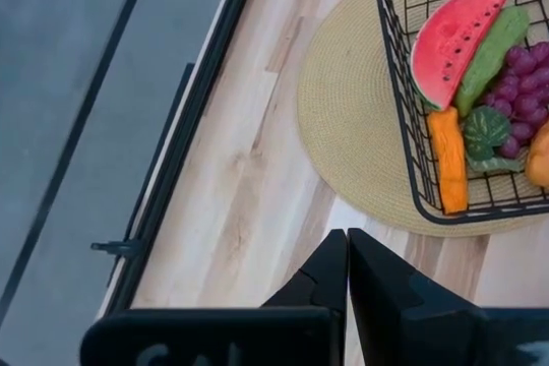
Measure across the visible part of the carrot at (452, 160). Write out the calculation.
Physical size ~ 2.7 cm
Edges: (438, 163), (465, 158)
Size in the image = sqrt((465 - 438)**2 + (163 - 158)**2) = 27 px
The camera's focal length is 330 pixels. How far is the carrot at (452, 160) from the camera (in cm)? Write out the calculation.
Depth = focal length * physical size / size in the image = 330 * 2.7 / 27 = 33.0 cm
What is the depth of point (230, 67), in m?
0.483
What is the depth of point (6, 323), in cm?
163.8
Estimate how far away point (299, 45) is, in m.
0.460
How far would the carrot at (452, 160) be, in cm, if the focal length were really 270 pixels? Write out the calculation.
Depth = focal length * physical size / size in the image = 270 * 2.7 / 27 = 27.0 cm
